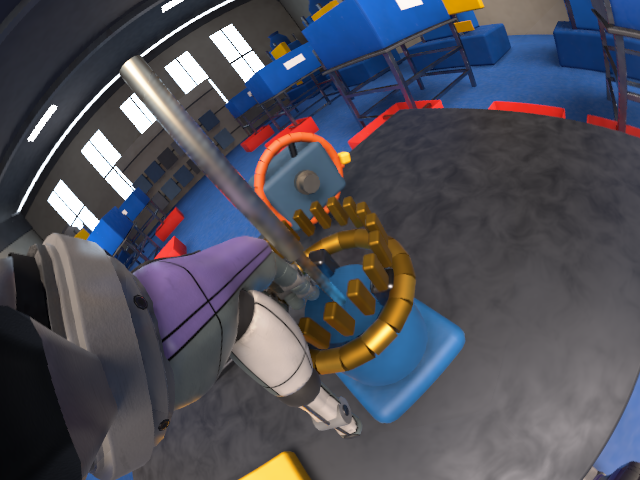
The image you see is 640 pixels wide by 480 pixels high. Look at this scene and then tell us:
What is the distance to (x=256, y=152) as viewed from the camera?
5.765 m

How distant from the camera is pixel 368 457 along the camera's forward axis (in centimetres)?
23.7

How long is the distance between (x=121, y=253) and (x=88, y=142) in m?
4.659

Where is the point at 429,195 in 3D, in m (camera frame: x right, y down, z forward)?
(0.239, -0.097, 0.503)

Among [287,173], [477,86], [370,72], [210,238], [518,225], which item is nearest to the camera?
[518,225]

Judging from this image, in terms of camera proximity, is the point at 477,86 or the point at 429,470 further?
the point at 477,86

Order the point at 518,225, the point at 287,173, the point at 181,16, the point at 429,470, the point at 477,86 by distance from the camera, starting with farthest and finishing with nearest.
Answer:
1. the point at 181,16
2. the point at 477,86
3. the point at 287,173
4. the point at 518,225
5. the point at 429,470

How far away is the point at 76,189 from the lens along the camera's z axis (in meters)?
6.415

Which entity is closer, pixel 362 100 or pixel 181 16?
pixel 362 100

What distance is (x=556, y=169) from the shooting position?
1.096 ft

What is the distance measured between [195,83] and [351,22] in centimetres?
888.3

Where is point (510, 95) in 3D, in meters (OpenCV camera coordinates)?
(2.117, -1.606, 1.863)

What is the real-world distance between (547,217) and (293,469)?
56.4 centimetres

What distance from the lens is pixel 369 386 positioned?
0.884 feet

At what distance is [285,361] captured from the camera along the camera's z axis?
0.282 feet

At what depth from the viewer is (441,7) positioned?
1.699m

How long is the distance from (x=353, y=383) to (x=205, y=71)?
437.30 inches

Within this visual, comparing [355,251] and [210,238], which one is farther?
[210,238]

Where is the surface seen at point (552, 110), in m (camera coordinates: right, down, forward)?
(1.674, -0.932, 1.054)

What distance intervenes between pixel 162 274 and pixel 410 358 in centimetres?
24.3

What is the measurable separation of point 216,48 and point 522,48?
10282 mm

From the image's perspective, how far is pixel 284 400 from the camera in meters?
0.093

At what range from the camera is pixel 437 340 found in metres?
0.263
